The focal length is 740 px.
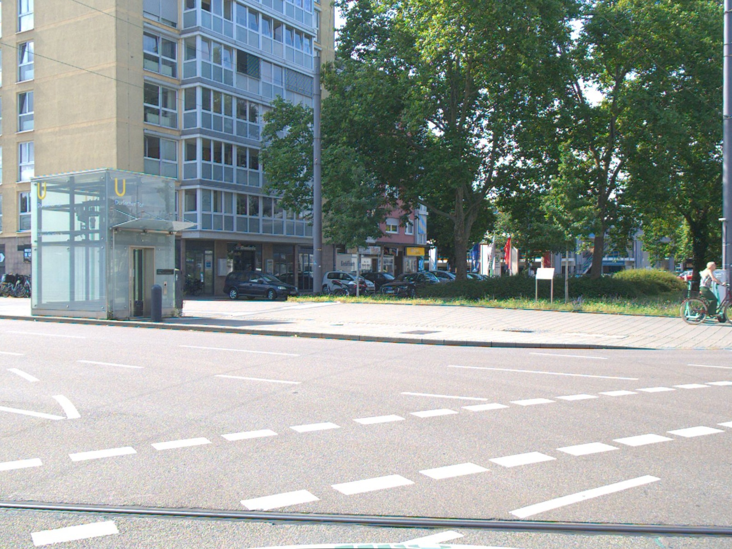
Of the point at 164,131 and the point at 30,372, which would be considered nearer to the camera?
the point at 30,372

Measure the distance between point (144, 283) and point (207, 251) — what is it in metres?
19.1

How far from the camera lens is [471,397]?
28.4ft

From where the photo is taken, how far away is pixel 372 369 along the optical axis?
1116cm

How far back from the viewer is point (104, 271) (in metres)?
22.3

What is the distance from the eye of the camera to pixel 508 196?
49.0 m

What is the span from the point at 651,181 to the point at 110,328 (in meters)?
28.0

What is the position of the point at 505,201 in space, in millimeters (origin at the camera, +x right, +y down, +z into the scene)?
(9212, -4578, 48863)

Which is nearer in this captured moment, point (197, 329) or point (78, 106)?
point (197, 329)

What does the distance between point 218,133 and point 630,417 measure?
38.4 m

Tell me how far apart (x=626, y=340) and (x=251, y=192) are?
32073 mm

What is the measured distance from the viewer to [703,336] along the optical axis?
18.0 metres

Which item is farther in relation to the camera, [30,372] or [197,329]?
[197,329]

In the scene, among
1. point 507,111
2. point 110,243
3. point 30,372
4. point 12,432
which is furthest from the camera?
point 507,111

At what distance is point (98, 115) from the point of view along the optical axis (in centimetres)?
3921

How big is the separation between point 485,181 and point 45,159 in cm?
2506

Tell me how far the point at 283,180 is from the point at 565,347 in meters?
24.2

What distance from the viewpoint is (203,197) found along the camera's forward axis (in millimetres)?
41935

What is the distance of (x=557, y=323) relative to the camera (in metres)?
21.5

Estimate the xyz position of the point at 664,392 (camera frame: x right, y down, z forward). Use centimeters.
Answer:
(358, 135, 895)

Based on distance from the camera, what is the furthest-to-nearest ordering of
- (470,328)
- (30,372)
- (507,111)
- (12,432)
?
(507,111) → (470,328) → (30,372) → (12,432)

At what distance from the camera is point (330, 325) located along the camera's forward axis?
2046cm

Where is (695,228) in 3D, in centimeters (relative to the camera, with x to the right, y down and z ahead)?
(2026, -269, 4570)
